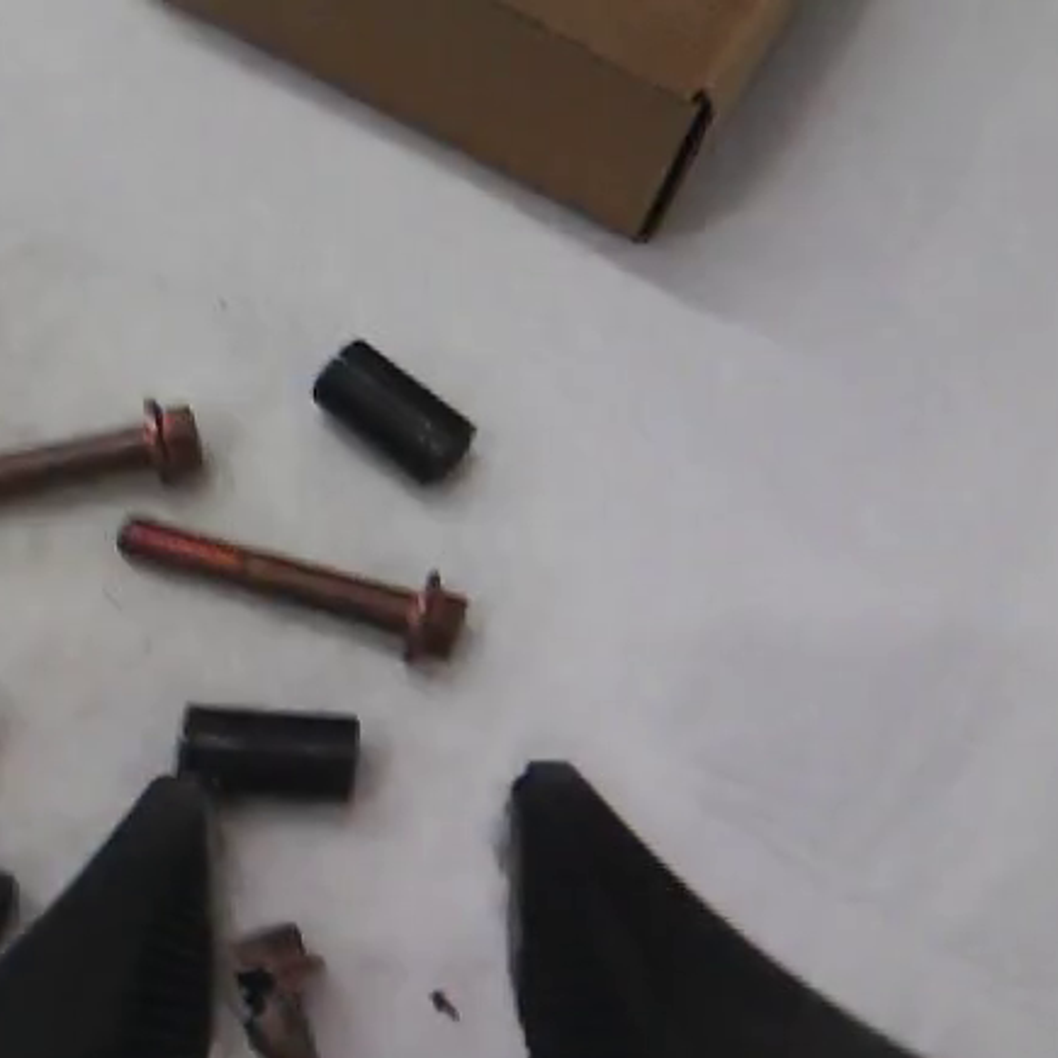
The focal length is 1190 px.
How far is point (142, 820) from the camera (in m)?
0.11
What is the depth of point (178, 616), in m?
0.24
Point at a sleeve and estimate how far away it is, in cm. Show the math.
Location: (271, 752)
Edges: (178, 749), (358, 757)
Size in the image = √((358 − 178)² + (757 − 749)²) = 180 px
Real size ≈ 3.3 cm
Depth = focal length × real size ÷ size in the image = 1190 × 3.3 ÷ 180 = 21.8 cm
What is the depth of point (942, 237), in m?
0.29
